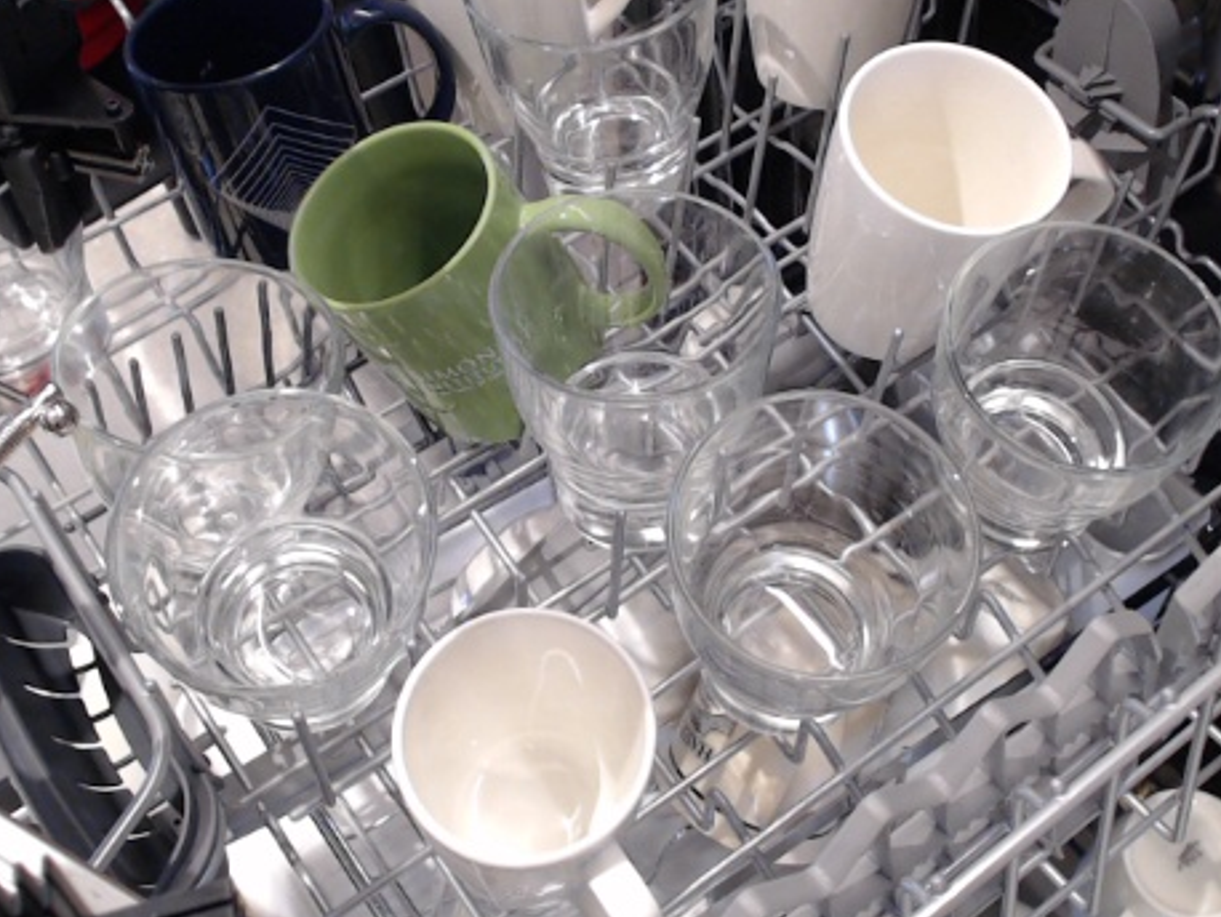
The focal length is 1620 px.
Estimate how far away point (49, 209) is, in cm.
59.8
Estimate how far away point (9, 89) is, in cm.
56.6
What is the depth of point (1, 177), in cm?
60.8
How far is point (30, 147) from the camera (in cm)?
58.4
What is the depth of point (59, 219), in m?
0.62
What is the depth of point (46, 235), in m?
0.61
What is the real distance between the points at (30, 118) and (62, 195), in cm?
4.9
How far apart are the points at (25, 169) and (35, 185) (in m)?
0.007
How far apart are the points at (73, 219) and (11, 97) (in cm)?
6.9
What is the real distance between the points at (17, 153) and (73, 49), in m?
0.04
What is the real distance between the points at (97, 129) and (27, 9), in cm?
4.7
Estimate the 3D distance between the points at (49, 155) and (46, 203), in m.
0.02
